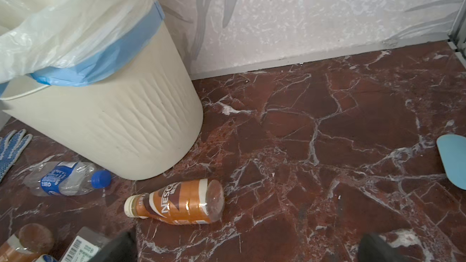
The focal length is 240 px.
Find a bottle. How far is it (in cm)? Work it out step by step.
Position in the image: (57, 178)
Edges: (23, 179), (111, 177)
Size in pixels = sqrt((111 - 23)**2 + (179 - 177)**2) = 88 px
True size ~ 16.1 cm
Distance = focal length * true size / size in pixels = 240 * 16.1 / 88 = 43.9 cm
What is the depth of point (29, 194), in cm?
50.3
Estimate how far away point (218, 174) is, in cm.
41.7
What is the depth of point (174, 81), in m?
0.385
